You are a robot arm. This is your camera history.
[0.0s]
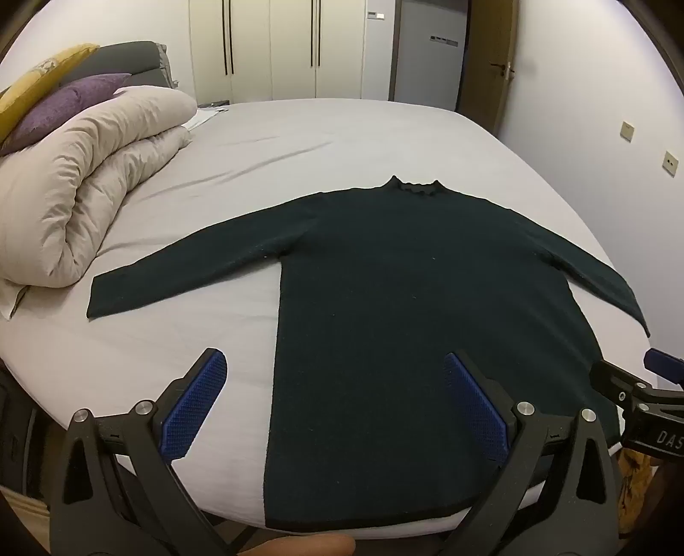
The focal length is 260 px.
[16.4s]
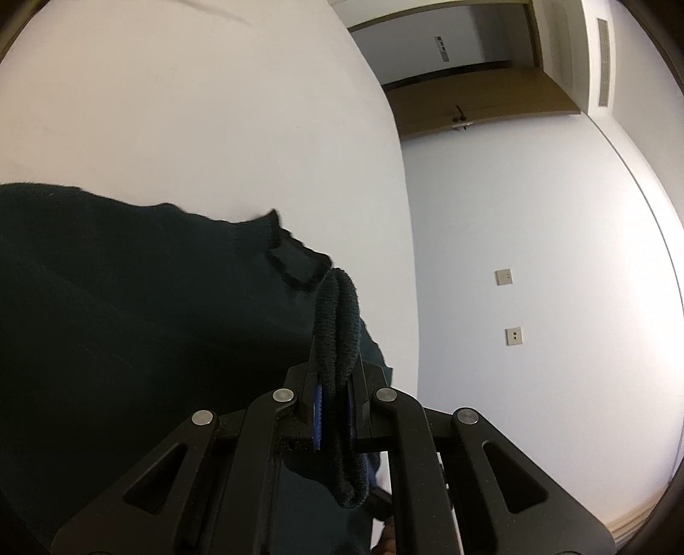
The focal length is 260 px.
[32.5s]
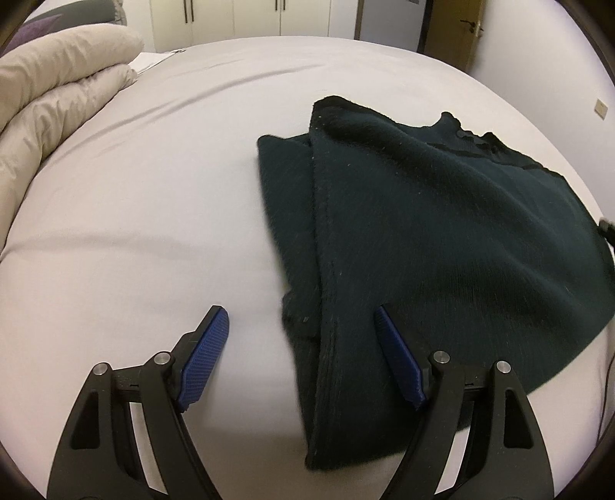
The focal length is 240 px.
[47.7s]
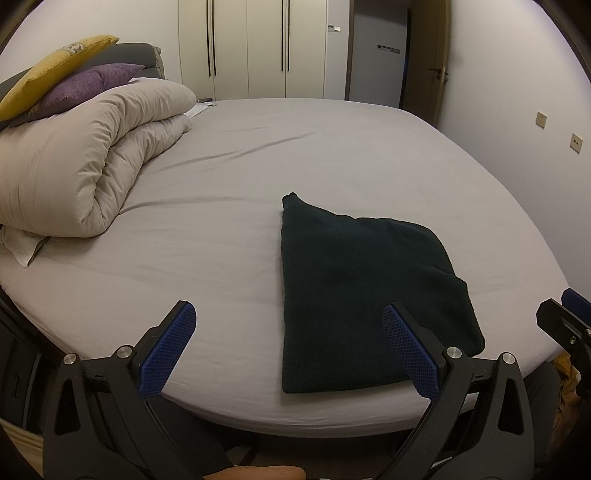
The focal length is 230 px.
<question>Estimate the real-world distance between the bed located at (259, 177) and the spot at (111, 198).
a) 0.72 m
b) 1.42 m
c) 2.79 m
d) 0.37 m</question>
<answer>d)</answer>
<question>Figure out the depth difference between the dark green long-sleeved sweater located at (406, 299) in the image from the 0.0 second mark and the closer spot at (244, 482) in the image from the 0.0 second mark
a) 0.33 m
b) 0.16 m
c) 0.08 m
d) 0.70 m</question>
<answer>b)</answer>
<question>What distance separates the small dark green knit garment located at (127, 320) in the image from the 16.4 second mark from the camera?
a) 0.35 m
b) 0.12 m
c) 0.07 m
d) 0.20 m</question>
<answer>b)</answer>
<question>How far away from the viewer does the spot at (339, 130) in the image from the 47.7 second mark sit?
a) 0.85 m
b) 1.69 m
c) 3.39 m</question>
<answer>a)</answer>
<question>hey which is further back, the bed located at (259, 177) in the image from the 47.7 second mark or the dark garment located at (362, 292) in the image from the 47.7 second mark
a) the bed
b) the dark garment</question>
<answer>a)</answer>
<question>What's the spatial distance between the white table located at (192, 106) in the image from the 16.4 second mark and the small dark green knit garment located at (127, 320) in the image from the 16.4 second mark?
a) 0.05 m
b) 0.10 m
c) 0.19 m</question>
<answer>c)</answer>
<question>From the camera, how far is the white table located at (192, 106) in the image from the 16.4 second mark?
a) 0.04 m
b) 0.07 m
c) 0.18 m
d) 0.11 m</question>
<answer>c)</answer>
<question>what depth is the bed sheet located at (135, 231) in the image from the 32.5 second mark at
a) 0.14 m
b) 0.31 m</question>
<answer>a)</answer>
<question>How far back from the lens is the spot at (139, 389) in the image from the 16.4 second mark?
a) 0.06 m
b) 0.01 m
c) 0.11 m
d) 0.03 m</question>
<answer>c)</answer>
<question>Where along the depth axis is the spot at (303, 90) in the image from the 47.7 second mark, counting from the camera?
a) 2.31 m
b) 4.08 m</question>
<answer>a)</answer>
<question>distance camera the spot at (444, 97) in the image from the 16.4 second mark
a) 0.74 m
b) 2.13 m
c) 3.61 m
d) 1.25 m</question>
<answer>b)</answer>
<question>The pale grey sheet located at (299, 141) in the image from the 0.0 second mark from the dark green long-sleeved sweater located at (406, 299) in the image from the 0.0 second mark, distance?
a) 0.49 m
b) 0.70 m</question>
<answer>b)</answer>
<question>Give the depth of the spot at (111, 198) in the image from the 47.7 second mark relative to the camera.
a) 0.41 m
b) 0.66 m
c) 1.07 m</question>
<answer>a)</answer>
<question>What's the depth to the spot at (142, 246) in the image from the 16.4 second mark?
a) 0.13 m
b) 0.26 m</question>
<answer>a)</answer>
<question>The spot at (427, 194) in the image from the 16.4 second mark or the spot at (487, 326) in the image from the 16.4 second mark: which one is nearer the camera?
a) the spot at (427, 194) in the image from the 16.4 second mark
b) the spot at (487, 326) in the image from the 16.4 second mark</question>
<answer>b)</answer>
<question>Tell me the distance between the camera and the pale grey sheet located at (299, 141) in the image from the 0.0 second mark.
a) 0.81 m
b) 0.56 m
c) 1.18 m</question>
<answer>a)</answer>
